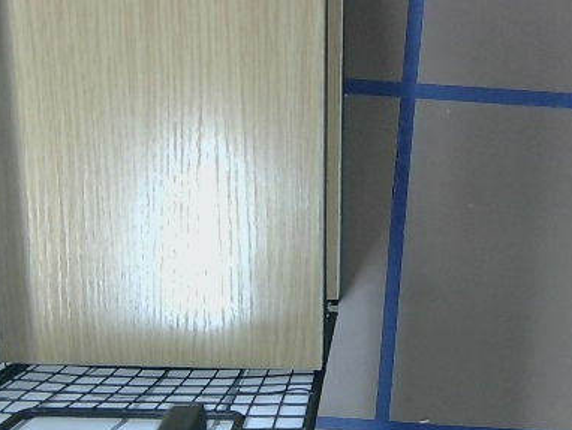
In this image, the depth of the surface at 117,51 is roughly 41 centimetres.
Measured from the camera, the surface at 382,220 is 47 centimetres away.
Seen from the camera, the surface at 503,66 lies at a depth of 45 centimetres.
